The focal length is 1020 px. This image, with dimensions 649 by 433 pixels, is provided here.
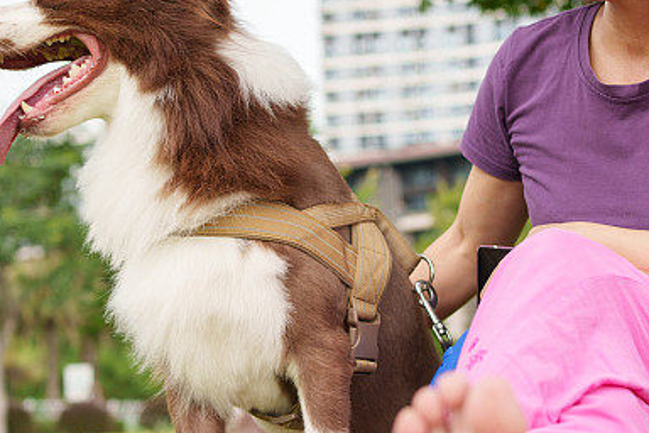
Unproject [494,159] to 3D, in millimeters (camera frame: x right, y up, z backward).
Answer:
(514, 171, -3058)

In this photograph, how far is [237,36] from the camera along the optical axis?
2943 mm

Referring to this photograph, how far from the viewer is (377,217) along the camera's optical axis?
115 inches

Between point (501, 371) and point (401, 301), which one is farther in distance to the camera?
point (401, 301)

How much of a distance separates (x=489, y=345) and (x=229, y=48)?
134 cm

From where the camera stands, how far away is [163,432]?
40.6 meters

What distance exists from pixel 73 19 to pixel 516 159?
53.0 inches

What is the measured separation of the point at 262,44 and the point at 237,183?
1.55 feet

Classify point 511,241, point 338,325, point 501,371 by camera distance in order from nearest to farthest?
point 501,371, point 338,325, point 511,241

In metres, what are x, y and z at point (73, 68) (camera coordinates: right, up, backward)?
(-0.72, 0.42, -2.96)

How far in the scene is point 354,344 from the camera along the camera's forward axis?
8.79ft

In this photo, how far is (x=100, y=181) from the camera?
9.72ft

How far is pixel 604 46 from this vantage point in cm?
272

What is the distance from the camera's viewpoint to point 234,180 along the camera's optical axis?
273 cm

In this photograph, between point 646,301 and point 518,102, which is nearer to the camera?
point 646,301

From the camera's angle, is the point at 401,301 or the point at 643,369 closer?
the point at 643,369

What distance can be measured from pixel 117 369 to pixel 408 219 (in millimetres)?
18489

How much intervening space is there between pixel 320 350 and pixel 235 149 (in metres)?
0.60

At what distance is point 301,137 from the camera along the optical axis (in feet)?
9.53

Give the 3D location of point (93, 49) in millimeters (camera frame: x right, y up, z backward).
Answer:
(-651, 470, -2924)

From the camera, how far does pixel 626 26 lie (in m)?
2.64

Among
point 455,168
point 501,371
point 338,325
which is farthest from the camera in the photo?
point 455,168

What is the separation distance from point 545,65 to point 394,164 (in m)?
58.2
